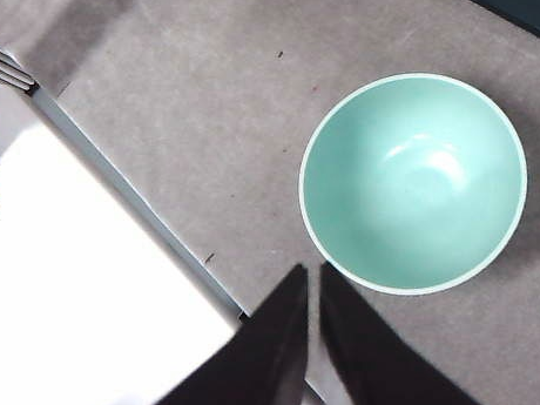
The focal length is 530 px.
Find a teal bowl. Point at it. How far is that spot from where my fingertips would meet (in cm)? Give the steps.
Where the fingertips would meet: at (315, 280), depth ≈ 12.3 cm
Teal bowl: at (412, 177), depth ≈ 33.0 cm
Forward = object depth - fingertip depth = 33.0 - 12.3 = 20.7 cm
Right of the fingertips ≈ 6.3 cm
Down from the fingertips ≈ -1.4 cm
Distance = √(forward² + right² + down²) = √(20.7² + 6.3² + (-1.4)²) = 21.7 cm
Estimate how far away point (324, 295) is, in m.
0.10
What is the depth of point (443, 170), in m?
0.33
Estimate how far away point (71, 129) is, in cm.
45.7
